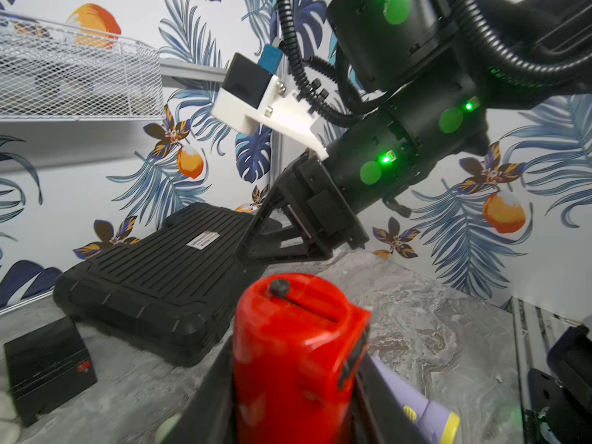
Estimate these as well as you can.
Camera-wise, the spot at pixel <403, 157> or the point at <292, 345>, which is closer? Answer: point at <292, 345>
Is the point at <302, 303> at a shallower depth than the spot at pixel <575, 199>? Answer: yes
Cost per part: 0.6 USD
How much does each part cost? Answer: 0.6 USD
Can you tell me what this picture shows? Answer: A black robot arm with green lights reaches over a grey surface holding a black case and a small black box, with a shiny red object close to the camera and leaf-patterned walls behind.
How far is the spot at pixel <425, 310> from where the picture was taken? [cm] Just the number. Answer: 52.1
how far away is the spot at pixel <3, 308> from the camera in this shot
[cm] Just the number. Answer: 44.4
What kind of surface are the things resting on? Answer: They are on a grey, marbled-looking tabletop.
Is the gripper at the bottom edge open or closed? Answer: It seems to be closed around the red object, though its fingers are mostly hidden.
